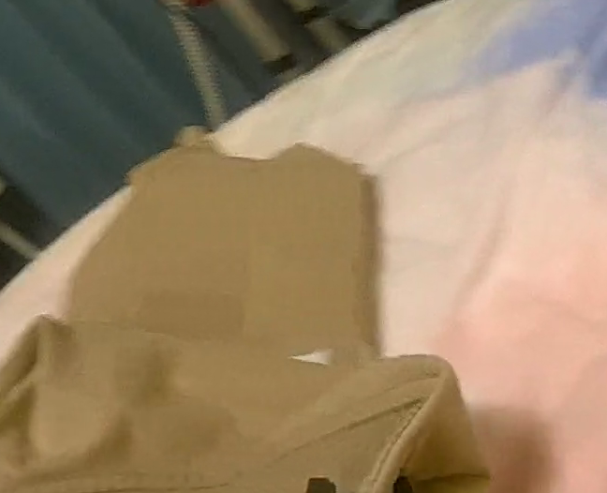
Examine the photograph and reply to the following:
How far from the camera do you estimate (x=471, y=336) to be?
0.888 ft

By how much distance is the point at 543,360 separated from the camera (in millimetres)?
246

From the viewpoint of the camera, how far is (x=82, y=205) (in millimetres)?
1915

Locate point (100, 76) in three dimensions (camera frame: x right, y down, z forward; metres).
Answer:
(-0.520, -0.443, 1.701)

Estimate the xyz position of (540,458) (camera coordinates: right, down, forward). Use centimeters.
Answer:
(8.0, 7.1, 21.7)

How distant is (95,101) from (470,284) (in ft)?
5.332

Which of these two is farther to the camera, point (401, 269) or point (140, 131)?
point (140, 131)

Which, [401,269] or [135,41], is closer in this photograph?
[401,269]

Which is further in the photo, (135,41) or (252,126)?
(135,41)

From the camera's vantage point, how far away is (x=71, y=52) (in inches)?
65.55

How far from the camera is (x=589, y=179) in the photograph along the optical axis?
292 mm

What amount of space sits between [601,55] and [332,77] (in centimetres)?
26.3

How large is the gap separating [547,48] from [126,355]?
28.3 centimetres

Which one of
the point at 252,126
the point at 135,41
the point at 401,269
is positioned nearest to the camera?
the point at 401,269

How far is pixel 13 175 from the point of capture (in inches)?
73.74

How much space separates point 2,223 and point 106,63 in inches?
24.03

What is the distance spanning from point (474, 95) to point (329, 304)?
0.164 metres

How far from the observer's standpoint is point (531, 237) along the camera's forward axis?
293mm

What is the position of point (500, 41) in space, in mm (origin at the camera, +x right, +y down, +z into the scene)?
(121, -131, 412)

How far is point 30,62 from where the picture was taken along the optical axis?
5.540 feet

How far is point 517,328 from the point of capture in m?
0.263

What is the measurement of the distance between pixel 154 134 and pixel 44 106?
31.7 centimetres

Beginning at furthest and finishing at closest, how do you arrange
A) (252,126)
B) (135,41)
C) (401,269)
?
1. (135,41)
2. (252,126)
3. (401,269)
